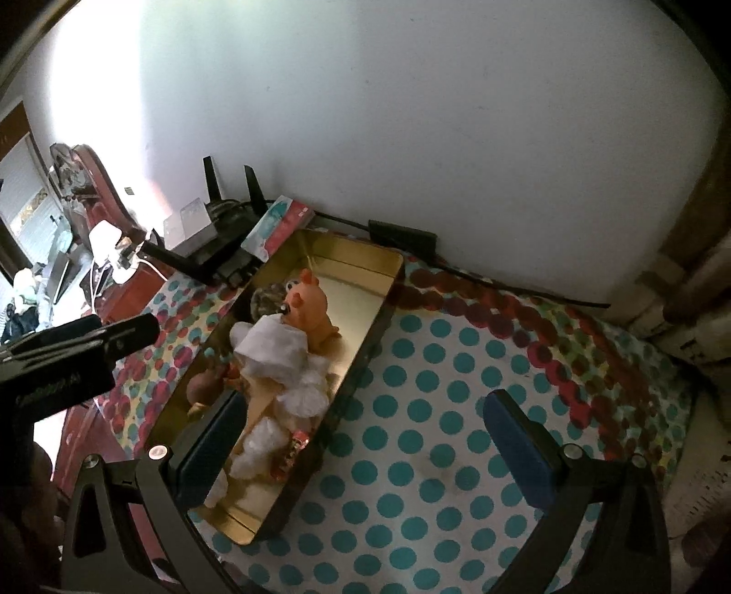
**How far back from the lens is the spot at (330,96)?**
258 mm or so.

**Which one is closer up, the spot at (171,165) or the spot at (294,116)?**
The spot at (294,116) is closer to the camera.

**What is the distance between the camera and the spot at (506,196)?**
I'd estimate 267 mm.

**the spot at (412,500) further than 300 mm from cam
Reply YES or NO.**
NO

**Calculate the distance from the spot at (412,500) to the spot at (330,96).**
Somewhere around 433 mm.

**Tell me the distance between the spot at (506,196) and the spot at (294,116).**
approx 281 mm

